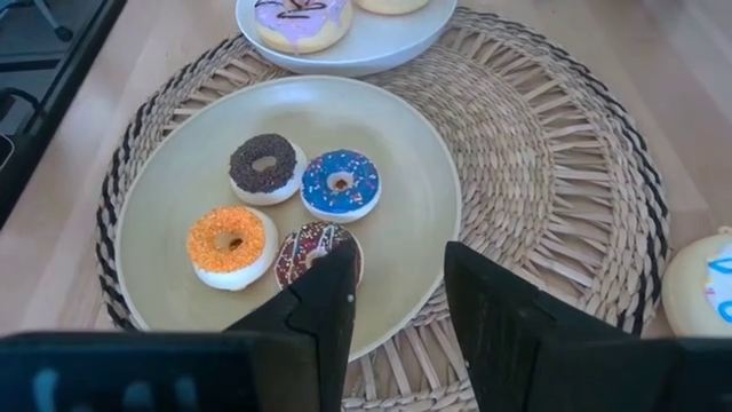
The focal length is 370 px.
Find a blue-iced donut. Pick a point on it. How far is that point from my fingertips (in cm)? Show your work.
Where the fingertips would meet: pixel (403, 269), depth ≈ 10.9 cm
Blue-iced donut: pixel (341, 183), depth ≈ 22.3 cm
Forward = object depth − fingertip depth = 22.3 − 10.9 = 11.4 cm
Right of the fingertips ≈ -2.6 cm
Down from the fingertips ≈ -3.2 cm
Total distance = √(forward² + right² + down²) = √(11.4² + (-2.6)² + (-3.2)²) = 12.1 cm
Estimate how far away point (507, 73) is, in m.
0.298
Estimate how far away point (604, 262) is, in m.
0.211
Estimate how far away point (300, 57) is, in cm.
30.9
